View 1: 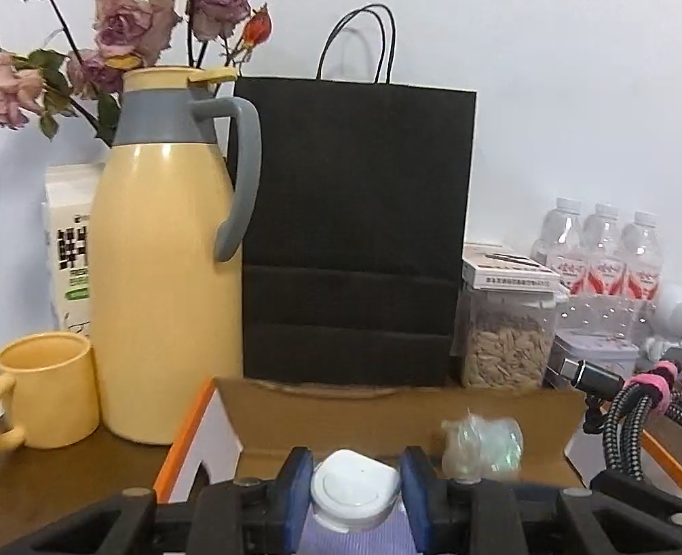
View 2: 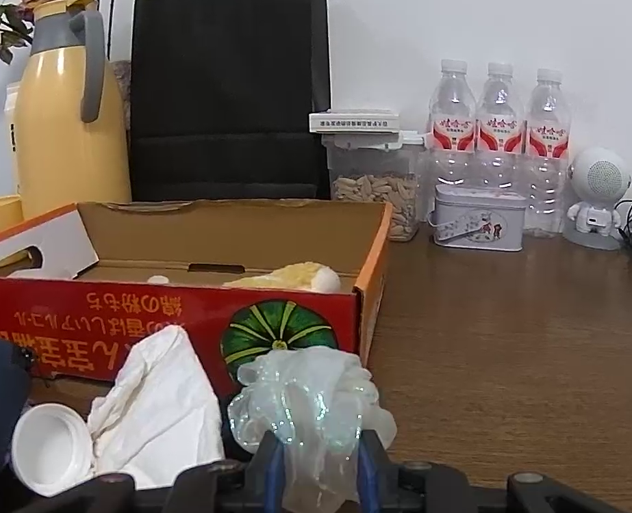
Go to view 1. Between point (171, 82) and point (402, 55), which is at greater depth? point (402, 55)
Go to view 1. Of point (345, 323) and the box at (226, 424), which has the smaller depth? the box at (226, 424)
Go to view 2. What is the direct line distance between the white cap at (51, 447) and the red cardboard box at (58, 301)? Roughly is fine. 97 millimetres
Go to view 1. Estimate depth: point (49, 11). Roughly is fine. 555 millimetres
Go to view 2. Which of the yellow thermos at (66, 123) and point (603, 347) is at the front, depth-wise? point (603, 347)
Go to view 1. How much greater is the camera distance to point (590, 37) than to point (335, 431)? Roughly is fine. 188 millimetres
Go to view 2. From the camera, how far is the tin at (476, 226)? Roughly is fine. 565 millimetres
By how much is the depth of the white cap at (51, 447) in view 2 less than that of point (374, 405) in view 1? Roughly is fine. 200 millimetres
